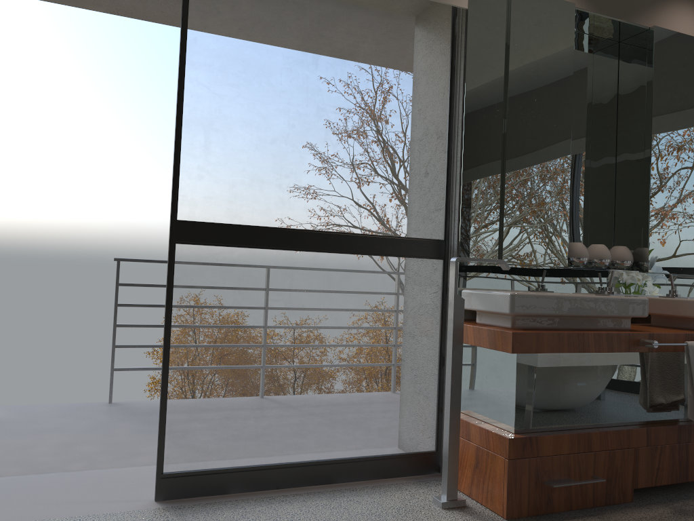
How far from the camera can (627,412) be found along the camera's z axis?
258 cm

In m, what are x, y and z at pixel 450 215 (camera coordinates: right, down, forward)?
(0.48, -0.18, 2.82)

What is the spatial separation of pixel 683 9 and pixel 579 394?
7.66 ft

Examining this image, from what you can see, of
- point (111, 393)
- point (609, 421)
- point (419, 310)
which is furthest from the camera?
point (419, 310)

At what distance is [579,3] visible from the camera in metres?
3.07

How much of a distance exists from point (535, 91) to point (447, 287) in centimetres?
104

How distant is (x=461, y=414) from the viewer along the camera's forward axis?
2.65 meters

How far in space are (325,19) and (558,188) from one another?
19.4ft

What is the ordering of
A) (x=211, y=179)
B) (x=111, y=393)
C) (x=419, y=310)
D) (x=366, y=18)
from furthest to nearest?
(x=366, y=18) > (x=419, y=310) > (x=211, y=179) > (x=111, y=393)

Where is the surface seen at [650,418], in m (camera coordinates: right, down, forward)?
(1.33, 0.72, 2.63)

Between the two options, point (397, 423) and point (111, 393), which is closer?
point (111, 393)

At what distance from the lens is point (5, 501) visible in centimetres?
223

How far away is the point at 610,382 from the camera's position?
100 inches

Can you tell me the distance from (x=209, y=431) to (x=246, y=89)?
4386 millimetres

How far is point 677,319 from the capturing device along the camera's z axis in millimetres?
2962

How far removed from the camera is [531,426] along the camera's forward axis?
2.38 meters

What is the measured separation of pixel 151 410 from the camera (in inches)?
149

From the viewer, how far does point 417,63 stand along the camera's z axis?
24.0 feet

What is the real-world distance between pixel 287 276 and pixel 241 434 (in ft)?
10.5

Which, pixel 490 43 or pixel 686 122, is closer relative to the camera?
pixel 490 43

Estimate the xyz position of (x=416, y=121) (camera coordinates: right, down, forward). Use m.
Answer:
(0.85, -1.63, 7.37)

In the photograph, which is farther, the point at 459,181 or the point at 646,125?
the point at 646,125

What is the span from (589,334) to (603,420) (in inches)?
15.5
